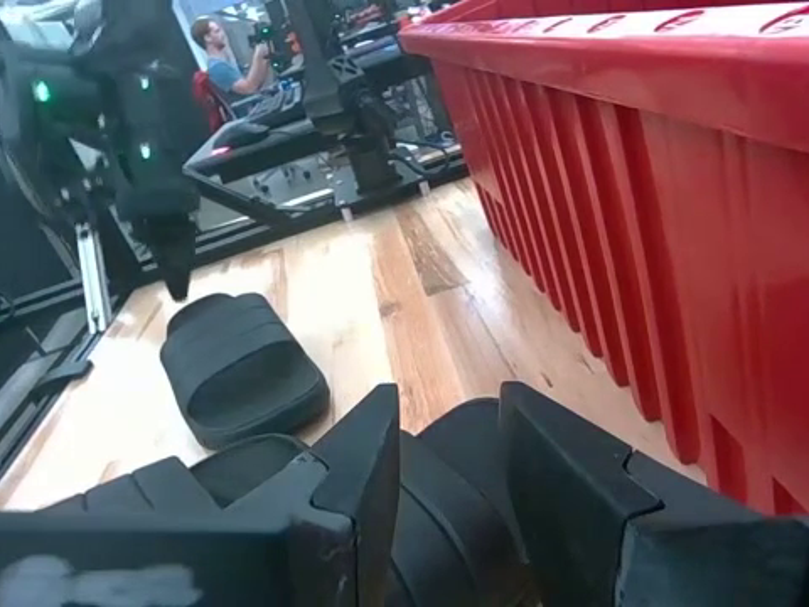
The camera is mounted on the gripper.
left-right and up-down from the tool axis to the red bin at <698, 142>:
6.5 cm to the right and 4.6 cm up.
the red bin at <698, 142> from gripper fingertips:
9.3 cm.
